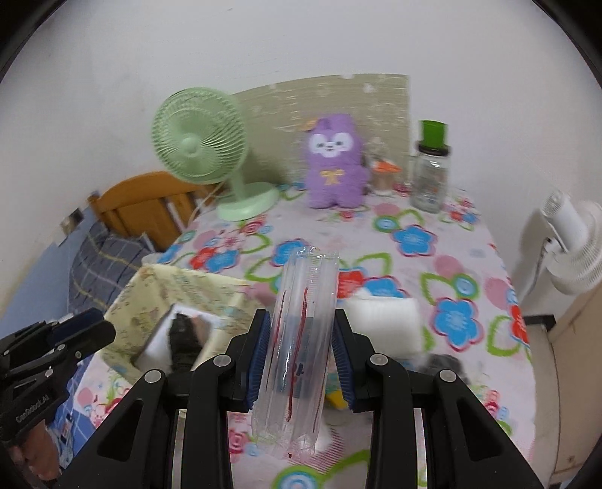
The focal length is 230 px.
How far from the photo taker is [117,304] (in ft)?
0.813

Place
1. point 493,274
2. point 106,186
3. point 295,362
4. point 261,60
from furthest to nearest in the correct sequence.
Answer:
point 106,186 → point 261,60 → point 493,274 → point 295,362

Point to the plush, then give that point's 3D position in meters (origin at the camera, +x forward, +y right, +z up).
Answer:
(335, 166), at (0.445, 0.074, 0.187)

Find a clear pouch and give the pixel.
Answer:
[301, 320]

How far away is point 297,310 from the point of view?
0.104m

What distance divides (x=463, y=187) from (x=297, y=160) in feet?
1.513

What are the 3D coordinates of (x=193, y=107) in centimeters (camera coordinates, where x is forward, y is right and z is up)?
(31.9, -18.9, 26.8)

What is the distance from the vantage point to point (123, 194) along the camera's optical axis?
2.604ft

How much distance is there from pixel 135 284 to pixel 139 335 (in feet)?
0.260

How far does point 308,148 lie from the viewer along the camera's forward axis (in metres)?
0.470

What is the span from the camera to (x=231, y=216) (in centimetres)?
53.4

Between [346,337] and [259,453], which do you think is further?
[259,453]

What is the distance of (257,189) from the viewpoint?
0.590 metres

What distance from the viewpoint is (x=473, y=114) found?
1.149 feet

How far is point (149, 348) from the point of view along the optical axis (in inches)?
11.40

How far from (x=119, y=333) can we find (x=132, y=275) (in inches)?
26.61

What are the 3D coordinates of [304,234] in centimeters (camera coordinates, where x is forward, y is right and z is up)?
(44.1, 1.1, 4.5)

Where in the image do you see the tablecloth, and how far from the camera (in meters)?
[433, 241], 0.363 meters

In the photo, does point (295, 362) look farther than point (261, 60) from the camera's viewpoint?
No
